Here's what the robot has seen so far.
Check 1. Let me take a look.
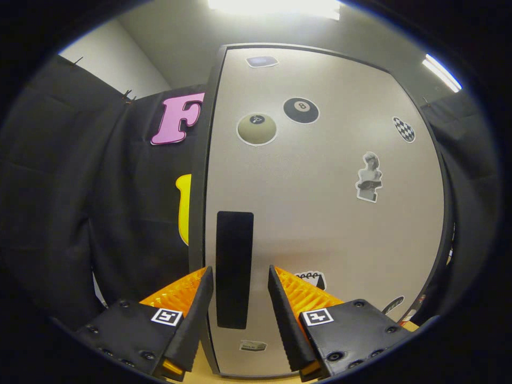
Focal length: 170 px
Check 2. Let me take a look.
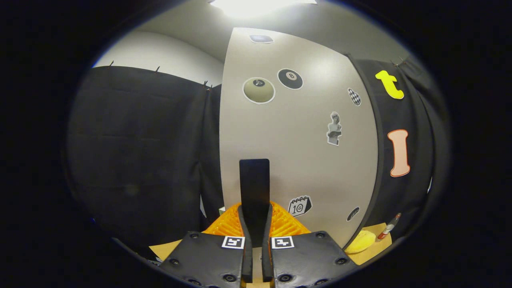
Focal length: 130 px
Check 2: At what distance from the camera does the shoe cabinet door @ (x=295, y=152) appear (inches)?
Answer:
7.2 inches.
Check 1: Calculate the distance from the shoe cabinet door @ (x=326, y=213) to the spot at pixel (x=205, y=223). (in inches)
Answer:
5.2 inches.
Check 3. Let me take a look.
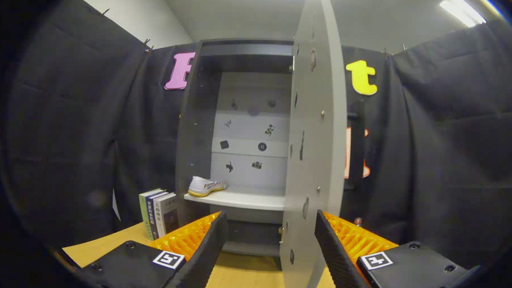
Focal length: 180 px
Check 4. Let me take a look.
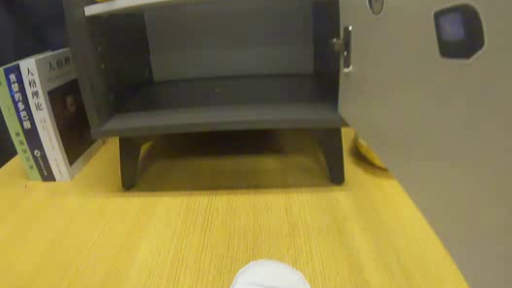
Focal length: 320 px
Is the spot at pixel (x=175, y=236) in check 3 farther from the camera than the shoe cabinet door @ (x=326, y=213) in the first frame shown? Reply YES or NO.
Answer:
NO.
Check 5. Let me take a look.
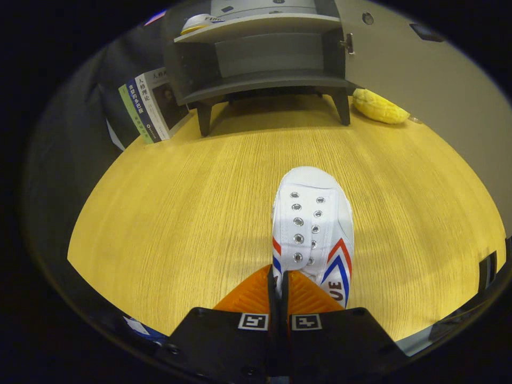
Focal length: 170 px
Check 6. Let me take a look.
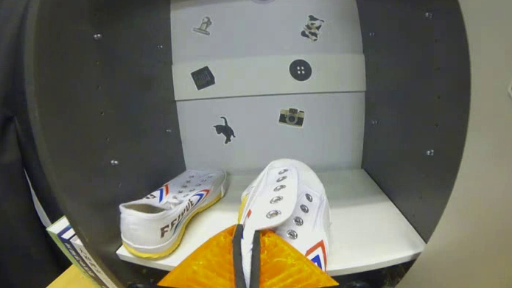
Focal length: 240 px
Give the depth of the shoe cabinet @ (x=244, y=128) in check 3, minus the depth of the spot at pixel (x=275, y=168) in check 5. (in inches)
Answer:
21.7 inches.
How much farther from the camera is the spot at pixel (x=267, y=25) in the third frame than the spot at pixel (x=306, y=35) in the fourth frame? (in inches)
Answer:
49.6 inches.
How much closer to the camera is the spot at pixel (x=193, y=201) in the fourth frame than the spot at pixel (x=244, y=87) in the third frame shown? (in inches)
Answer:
16.5 inches.
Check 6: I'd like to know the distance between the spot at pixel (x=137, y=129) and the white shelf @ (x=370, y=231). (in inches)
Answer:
12.7 inches.
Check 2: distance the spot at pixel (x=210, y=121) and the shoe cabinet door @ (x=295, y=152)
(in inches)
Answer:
39.2 inches.
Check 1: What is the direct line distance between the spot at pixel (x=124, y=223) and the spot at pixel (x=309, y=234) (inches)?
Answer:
29.1 inches.
